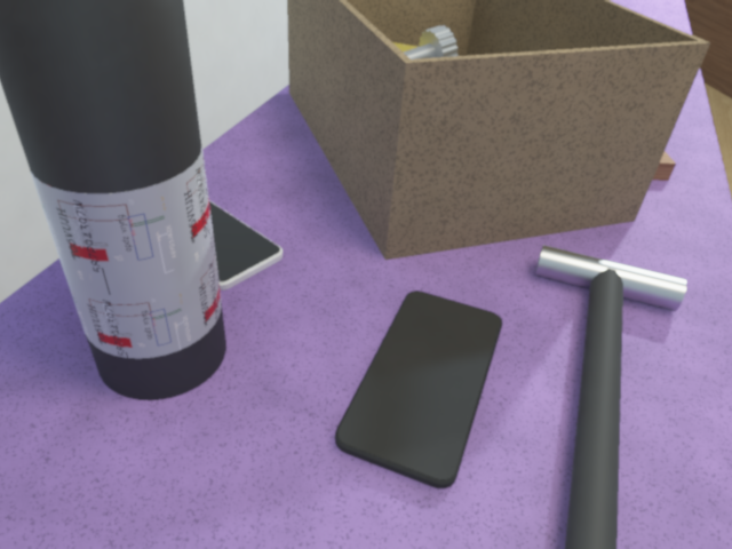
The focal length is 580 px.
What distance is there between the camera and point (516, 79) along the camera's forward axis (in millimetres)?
435

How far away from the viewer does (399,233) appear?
0.49m

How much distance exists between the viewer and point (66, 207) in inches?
11.12

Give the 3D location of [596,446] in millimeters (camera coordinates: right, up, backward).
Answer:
(132, -99, -338)

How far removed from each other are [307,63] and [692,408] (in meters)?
0.51

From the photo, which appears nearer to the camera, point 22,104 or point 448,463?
point 22,104

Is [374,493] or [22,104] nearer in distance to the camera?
[22,104]

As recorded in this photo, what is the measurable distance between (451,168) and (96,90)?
28.6 centimetres

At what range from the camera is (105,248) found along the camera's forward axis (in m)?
0.30

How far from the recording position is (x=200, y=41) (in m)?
1.04

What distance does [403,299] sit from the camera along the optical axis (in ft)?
1.53

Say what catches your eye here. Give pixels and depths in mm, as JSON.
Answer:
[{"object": "hammer", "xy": [602, 383], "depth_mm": 376}, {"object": "phone", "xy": [422, 390], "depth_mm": 384}]

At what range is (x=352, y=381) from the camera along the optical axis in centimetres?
39.7

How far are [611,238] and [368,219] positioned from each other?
228 millimetres

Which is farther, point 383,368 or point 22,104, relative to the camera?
point 383,368

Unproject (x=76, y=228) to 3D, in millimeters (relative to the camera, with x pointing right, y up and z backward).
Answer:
(-147, 23, -289)

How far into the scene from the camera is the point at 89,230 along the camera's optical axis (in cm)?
28.8

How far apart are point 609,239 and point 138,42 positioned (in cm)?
45.0
